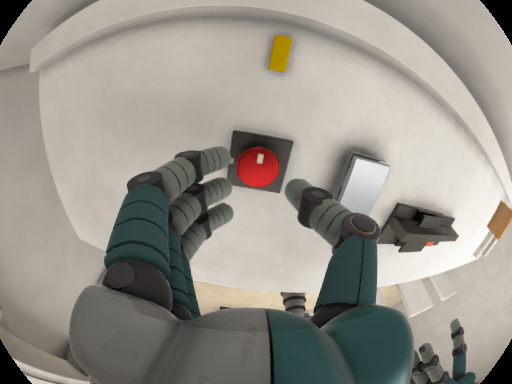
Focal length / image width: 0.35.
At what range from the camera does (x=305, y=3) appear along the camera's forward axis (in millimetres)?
120

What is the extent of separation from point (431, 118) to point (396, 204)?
20.5cm

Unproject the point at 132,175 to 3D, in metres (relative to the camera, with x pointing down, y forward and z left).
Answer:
(-0.033, 0.294, 0.246)

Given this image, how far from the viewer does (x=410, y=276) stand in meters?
0.51

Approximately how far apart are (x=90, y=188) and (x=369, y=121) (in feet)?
2.03

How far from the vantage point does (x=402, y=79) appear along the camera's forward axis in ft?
0.60

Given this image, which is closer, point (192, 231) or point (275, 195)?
point (192, 231)

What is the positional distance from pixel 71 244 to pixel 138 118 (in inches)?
49.90

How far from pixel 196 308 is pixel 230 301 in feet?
8.30

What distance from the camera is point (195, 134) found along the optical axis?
255 mm

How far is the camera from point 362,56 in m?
0.18

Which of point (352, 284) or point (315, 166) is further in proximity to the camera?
point (315, 166)

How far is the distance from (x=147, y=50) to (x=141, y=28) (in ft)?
0.16

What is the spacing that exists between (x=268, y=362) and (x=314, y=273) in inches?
19.00

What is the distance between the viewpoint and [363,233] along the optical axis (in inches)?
4.44

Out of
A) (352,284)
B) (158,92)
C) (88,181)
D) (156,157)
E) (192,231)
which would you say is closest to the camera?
(352,284)

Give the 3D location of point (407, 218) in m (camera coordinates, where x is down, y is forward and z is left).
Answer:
(0.064, 0.317, -0.366)

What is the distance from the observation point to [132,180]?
0.11m

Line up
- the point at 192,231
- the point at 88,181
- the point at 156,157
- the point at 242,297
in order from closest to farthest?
1. the point at 192,231
2. the point at 156,157
3. the point at 88,181
4. the point at 242,297

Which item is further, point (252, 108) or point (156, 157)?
point (156, 157)

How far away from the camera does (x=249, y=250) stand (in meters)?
0.39

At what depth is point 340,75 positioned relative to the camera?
20.0 cm

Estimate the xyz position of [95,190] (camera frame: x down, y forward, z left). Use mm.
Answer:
(-4, 316, 400)
